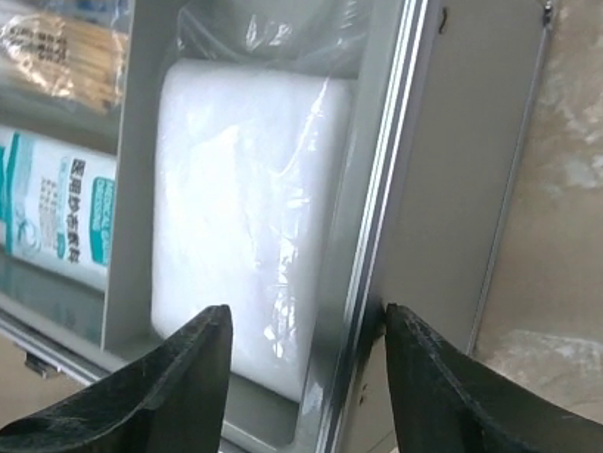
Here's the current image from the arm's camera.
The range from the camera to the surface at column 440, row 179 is 6.1 in.
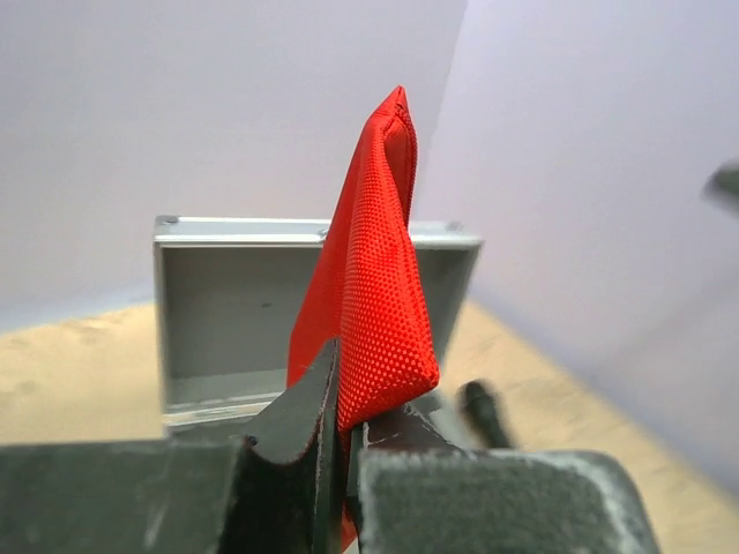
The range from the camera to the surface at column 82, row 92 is 19.9 in.
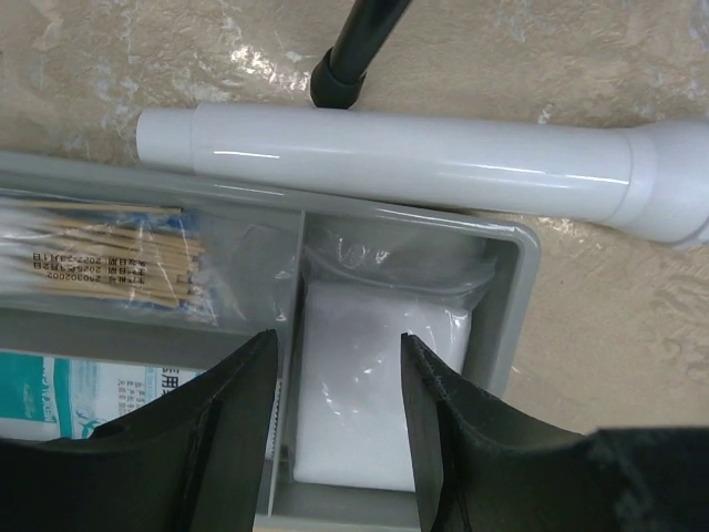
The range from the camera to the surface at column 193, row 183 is 5.7 in.
